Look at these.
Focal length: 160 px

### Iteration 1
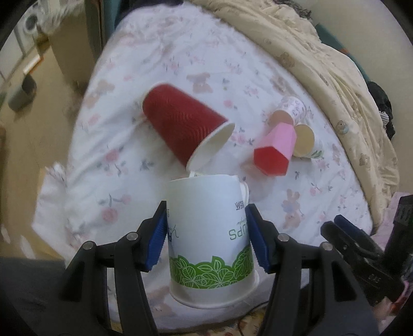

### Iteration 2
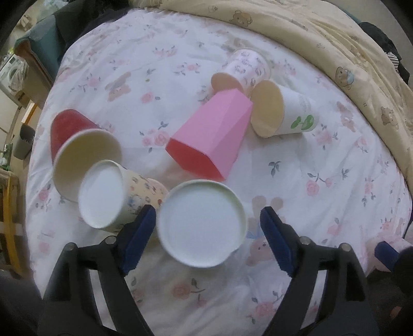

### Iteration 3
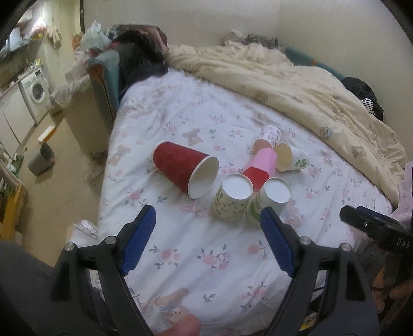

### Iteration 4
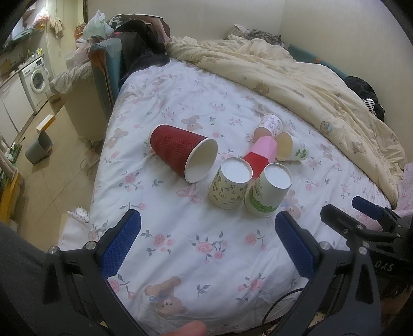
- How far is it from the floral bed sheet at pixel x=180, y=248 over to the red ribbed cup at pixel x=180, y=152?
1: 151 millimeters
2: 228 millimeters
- 1
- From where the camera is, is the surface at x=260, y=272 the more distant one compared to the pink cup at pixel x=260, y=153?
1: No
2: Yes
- 1
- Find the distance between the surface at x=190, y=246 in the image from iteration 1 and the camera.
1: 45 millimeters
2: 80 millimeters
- 2
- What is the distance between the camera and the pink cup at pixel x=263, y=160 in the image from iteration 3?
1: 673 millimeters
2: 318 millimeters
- 2
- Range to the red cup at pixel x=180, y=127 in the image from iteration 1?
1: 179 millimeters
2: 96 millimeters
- 1
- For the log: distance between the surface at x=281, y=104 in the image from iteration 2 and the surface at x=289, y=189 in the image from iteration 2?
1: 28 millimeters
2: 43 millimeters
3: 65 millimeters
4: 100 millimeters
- 4
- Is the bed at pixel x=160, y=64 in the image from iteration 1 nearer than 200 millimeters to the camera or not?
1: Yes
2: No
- 2
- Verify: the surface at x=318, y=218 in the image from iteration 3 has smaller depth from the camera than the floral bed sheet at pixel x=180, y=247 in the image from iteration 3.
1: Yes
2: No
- 2
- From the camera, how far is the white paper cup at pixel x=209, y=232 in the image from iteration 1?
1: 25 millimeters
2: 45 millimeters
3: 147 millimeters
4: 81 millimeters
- 4
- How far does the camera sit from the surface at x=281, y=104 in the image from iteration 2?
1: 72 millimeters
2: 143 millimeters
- 2
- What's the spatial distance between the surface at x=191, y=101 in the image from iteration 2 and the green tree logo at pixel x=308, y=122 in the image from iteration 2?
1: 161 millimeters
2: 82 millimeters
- 1
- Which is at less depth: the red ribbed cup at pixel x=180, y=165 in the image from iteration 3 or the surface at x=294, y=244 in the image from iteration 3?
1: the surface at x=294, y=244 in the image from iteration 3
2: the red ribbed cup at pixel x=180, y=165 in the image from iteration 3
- 1
